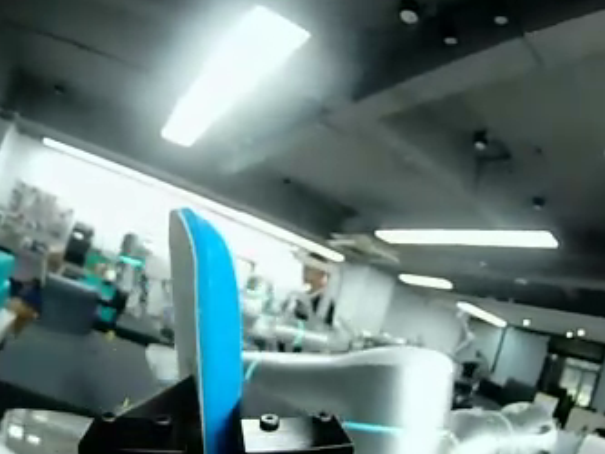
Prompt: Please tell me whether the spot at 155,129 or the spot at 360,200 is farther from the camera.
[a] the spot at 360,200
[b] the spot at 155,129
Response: [a]

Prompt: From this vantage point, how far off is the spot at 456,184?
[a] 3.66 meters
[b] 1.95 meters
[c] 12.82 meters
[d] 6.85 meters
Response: [a]

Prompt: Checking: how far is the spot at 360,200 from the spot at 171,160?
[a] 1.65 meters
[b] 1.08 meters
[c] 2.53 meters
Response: [c]

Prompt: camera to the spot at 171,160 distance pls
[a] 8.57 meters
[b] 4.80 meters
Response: [b]

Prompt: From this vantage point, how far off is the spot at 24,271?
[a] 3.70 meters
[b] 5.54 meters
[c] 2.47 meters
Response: [a]

